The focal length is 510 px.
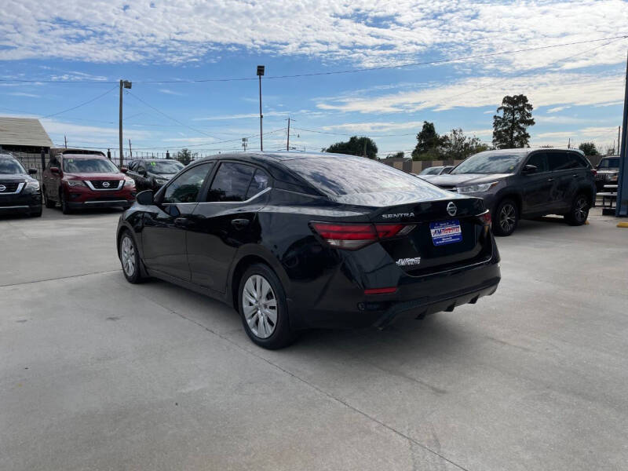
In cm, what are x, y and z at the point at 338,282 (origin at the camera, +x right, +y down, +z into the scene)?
(17, 32, 348)

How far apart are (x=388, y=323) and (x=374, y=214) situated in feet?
2.44

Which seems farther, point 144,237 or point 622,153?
point 622,153

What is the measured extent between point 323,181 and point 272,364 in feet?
4.75

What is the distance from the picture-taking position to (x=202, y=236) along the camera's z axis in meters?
4.68

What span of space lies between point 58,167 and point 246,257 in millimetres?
13863

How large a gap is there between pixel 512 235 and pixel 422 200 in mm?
7059

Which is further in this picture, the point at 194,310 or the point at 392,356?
the point at 194,310

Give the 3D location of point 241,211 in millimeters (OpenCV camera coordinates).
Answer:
(-599, -198, 4250)

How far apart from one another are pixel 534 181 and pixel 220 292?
8.04 m

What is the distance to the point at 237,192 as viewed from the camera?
4.49m

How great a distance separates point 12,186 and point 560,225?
13.8m

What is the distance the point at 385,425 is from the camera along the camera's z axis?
9.51ft

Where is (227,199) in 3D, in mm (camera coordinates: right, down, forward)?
(-771, -318, 4578)

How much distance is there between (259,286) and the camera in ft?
13.2

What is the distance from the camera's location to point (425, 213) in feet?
12.0

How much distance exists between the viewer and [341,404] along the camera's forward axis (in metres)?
3.15

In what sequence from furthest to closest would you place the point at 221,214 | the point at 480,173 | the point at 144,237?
the point at 480,173
the point at 144,237
the point at 221,214

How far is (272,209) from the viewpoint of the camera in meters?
3.98

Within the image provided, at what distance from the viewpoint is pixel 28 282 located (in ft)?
21.2

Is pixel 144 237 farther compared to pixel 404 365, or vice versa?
pixel 144 237

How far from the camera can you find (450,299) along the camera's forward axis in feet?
12.4

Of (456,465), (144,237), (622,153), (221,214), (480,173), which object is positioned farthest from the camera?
(622,153)
